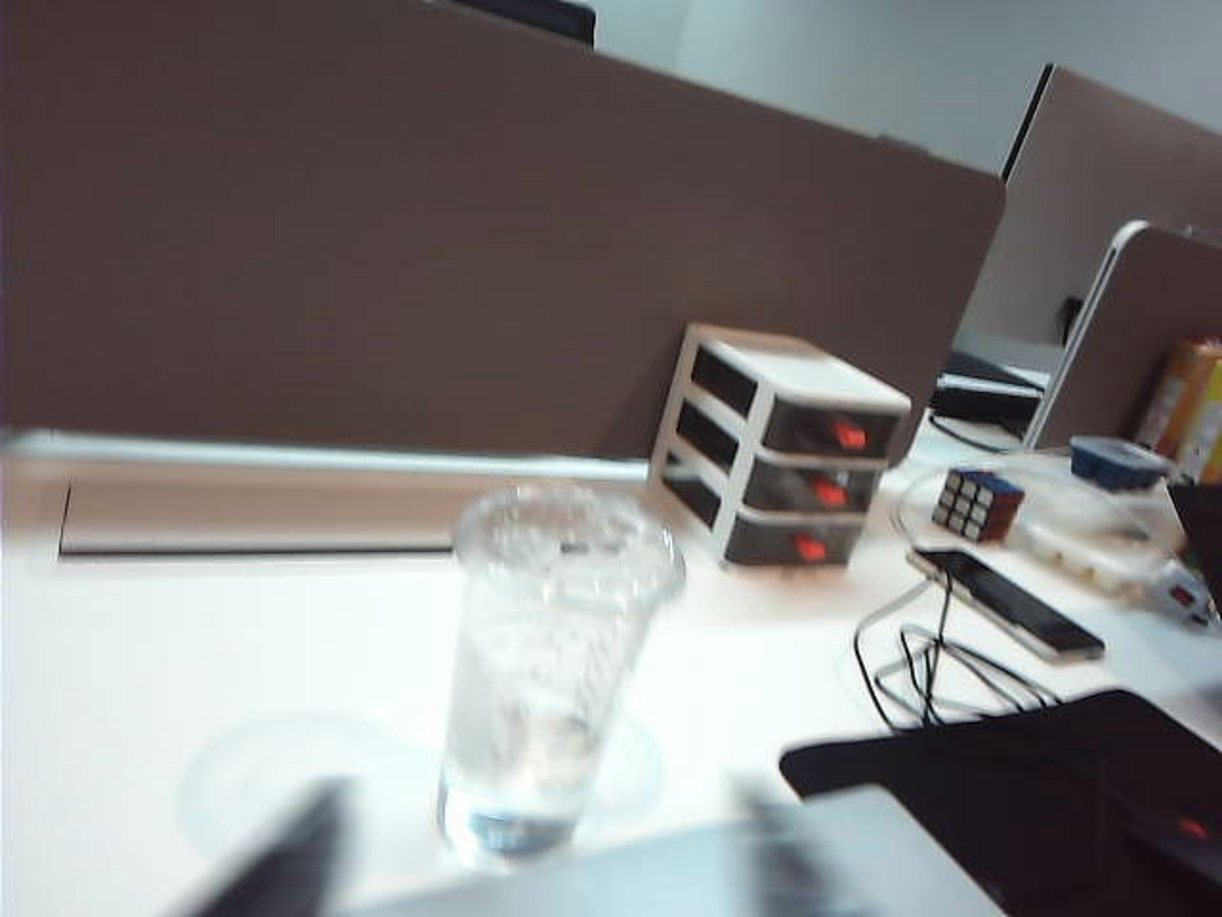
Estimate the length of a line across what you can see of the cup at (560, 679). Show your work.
True size ≈ 15.8 cm
Edge pixels: (547, 851), (575, 485)
Size in the image = √((575 - 547)² + (851 - 485)²) = 367 px
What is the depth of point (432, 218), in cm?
62.1
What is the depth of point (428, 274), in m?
0.638
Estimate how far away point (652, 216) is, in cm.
68.5
